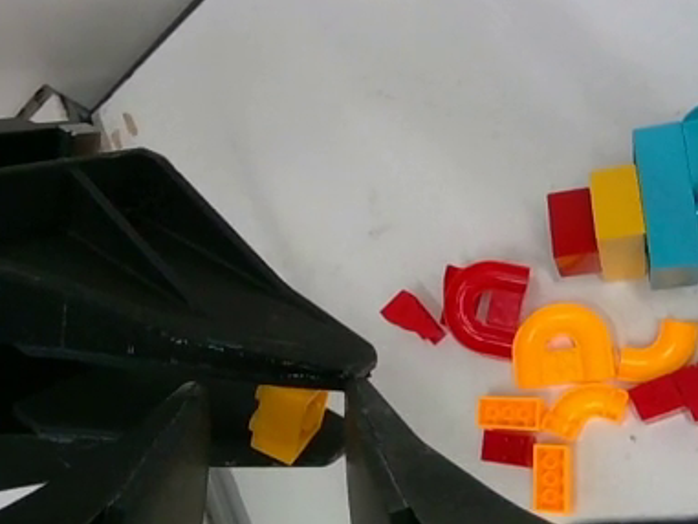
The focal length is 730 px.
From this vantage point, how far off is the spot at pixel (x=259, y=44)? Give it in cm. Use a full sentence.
In camera coordinates, the spot at pixel (x=259, y=44) has a depth of 54.8 cm.

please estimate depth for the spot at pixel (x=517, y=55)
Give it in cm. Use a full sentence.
From where the picture was taken, the spot at pixel (x=517, y=55) is about 43.0 cm away.

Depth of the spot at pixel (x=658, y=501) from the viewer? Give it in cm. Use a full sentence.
From the viewpoint of this photo, the spot at pixel (x=658, y=501) is 32.5 cm away.

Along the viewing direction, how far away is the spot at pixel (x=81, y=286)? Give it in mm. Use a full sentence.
Relative to the camera, the spot at pixel (x=81, y=286) sits at a depth of 136 mm.

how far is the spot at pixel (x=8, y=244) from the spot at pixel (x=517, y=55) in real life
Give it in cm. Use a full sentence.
A straight line from the spot at pixel (x=517, y=55) to the spot at pixel (x=8, y=244) would be 34.5 cm long.

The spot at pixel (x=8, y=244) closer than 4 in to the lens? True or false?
false

